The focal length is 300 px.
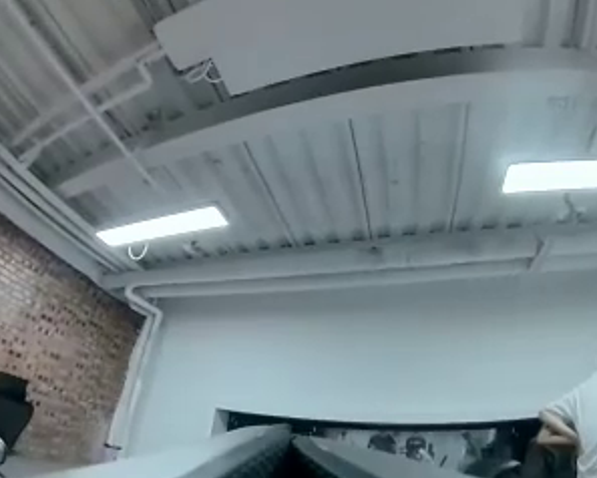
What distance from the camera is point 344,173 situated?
7.141ft

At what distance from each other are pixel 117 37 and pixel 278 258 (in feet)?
6.135

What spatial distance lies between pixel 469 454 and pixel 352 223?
212.7 centimetres

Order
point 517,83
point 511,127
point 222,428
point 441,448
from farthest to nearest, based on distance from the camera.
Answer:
point 222,428
point 441,448
point 511,127
point 517,83

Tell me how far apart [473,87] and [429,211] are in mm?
1248

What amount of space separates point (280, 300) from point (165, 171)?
1586mm

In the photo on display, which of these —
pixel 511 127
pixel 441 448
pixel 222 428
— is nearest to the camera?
pixel 511 127

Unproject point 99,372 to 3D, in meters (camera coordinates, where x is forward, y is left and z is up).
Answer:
(2.581, 2.051, -1.343)

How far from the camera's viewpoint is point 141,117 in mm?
1841

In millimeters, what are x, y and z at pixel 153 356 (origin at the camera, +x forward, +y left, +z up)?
(2918, 1566, -1252)

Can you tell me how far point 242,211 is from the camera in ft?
8.428

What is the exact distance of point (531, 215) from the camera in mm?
2224

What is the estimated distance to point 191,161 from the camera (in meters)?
2.155

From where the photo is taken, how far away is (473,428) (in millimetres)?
1915

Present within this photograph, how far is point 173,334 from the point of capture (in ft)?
9.940

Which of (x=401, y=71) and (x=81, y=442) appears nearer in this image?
(x=401, y=71)

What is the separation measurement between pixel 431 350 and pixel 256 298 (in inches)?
68.16

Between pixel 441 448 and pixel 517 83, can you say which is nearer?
pixel 517 83

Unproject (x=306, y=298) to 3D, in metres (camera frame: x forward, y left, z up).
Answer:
(2.872, -0.079, -0.571)

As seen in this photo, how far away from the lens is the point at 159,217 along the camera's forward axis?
6.009 feet

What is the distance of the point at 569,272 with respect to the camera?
2.196m

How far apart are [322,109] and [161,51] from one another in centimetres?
82.1

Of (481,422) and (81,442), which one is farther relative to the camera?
(81,442)
